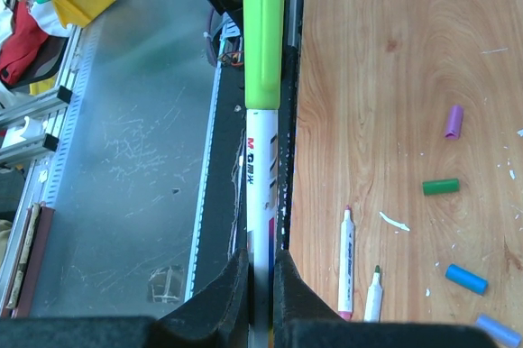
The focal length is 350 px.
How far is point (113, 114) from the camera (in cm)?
61.9
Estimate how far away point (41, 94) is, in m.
0.721
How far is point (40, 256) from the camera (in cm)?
57.6
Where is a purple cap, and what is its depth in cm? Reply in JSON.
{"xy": [455, 116], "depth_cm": 32.9}
